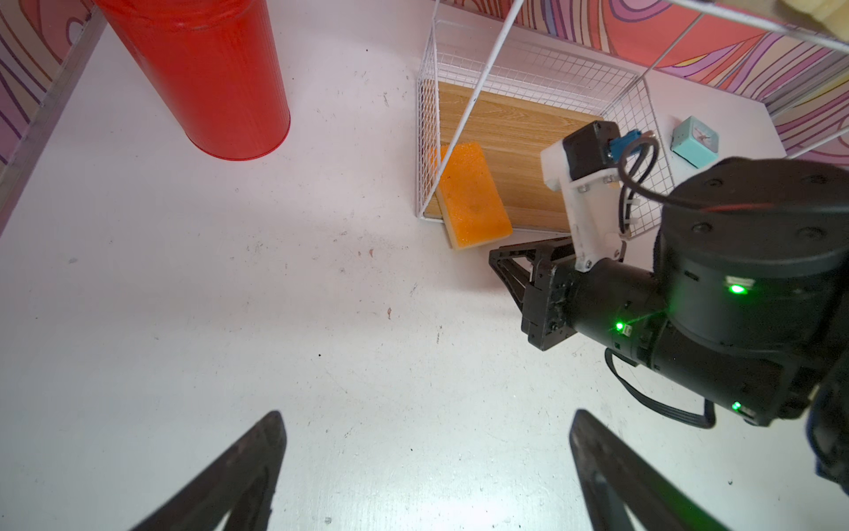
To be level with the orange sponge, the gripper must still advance 0.250m.
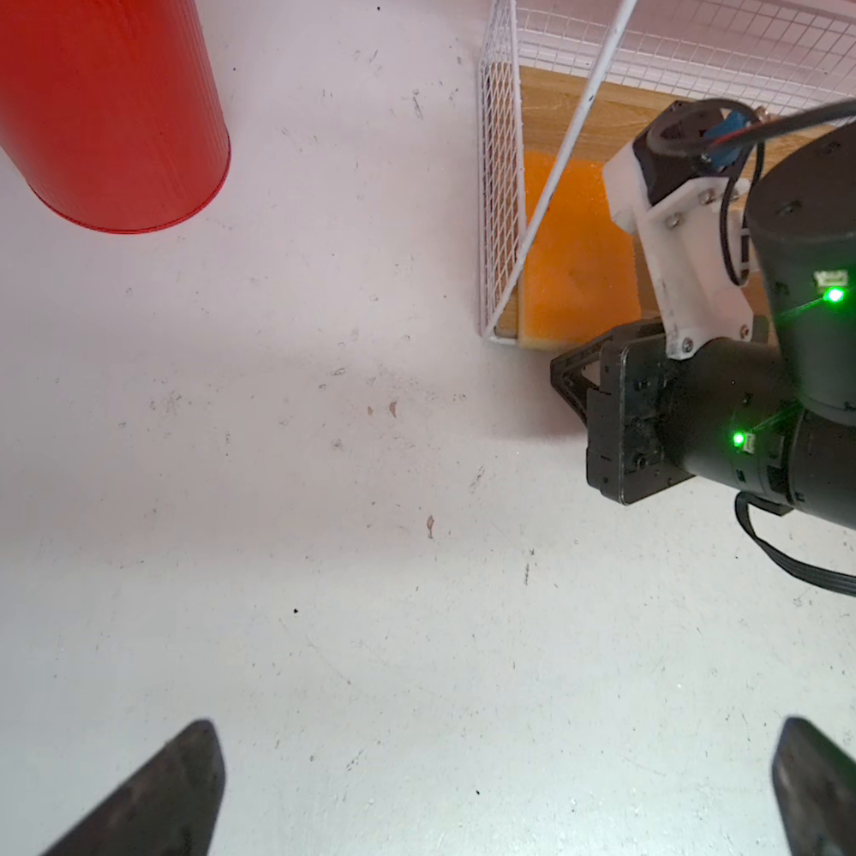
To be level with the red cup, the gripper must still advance 0.187m.
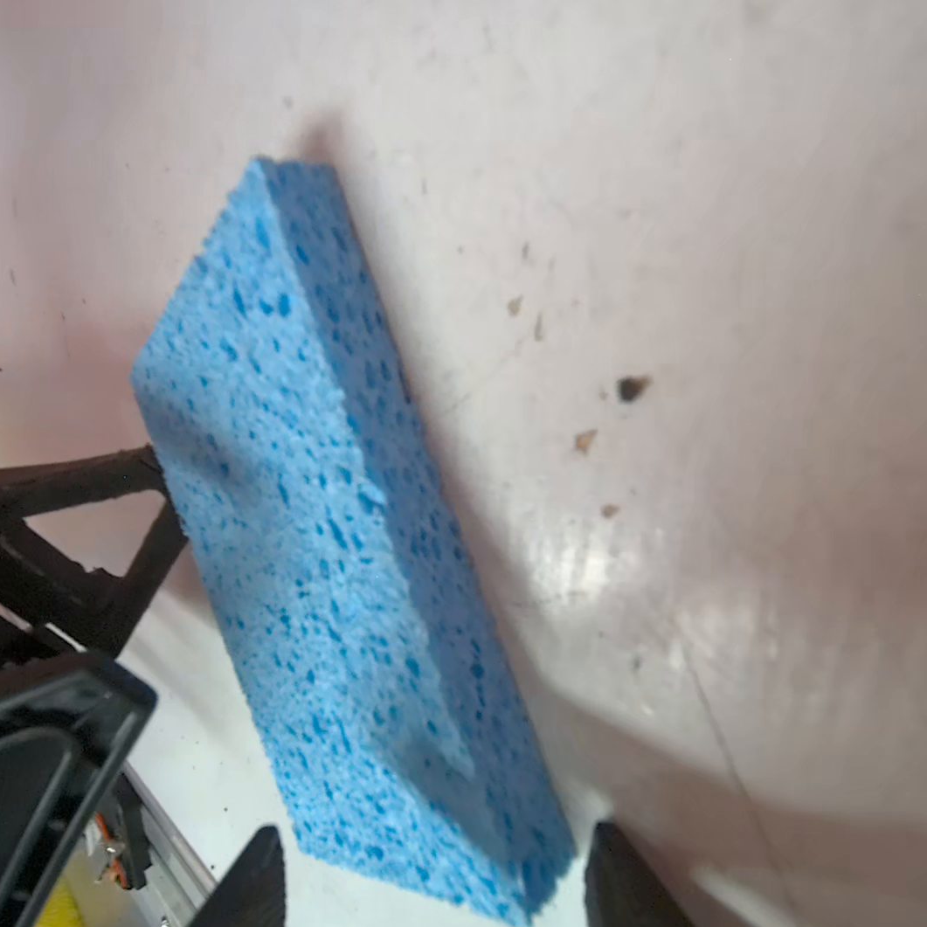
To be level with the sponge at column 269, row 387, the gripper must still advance 0.039m.
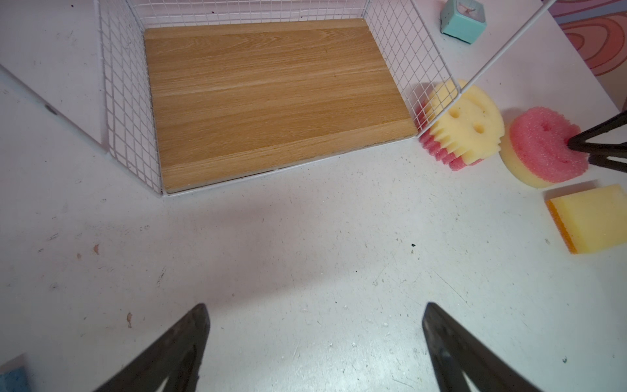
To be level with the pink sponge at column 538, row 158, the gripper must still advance 0.208m.
